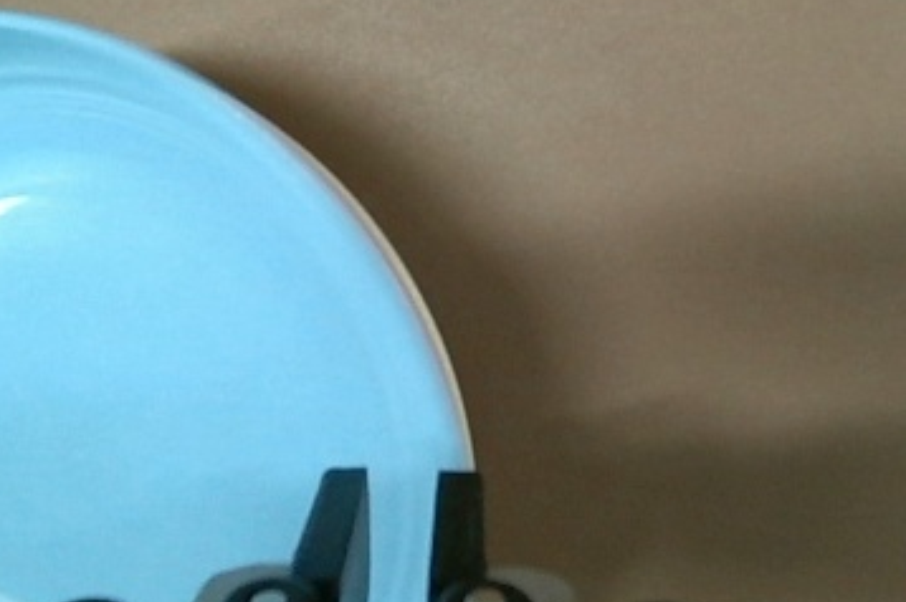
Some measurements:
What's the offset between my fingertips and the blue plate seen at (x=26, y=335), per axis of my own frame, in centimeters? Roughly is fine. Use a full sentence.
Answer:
The move that takes the tool tip to the blue plate, in its own frame, is 9 cm left, 2 cm up and 6 cm forward.
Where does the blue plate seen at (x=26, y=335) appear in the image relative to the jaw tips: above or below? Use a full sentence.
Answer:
In the image, the blue plate seen at (x=26, y=335) is above the jaw tips.
